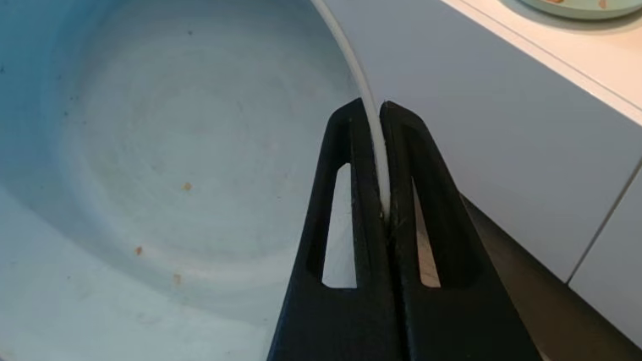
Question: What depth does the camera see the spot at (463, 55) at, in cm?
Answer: That's 66.3 cm.

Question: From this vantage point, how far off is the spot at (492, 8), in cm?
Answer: Roughly 63.4 cm from the viewpoint.

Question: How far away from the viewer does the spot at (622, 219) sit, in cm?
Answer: The depth is 59.1 cm.

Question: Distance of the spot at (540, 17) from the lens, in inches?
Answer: Close to 24.3 in.

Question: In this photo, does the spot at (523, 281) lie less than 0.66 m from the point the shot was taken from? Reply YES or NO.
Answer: NO

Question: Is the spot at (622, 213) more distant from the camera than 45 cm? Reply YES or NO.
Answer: YES

